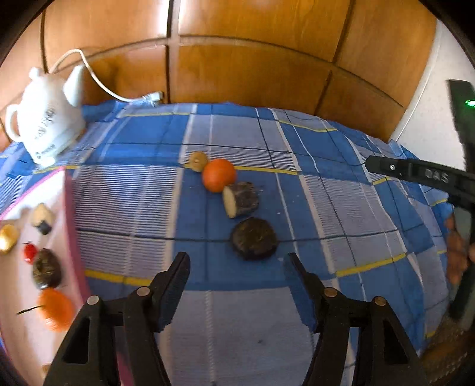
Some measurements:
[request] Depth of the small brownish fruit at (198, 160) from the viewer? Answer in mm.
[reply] 218 millimetres
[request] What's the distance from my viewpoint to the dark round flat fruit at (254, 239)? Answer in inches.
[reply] 6.4 inches
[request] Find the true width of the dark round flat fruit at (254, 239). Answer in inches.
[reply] 1.7 inches
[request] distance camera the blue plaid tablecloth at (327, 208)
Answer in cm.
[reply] 22.9 centimetres
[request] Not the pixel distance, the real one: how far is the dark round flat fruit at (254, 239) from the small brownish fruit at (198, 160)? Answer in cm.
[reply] 12.0 centimetres
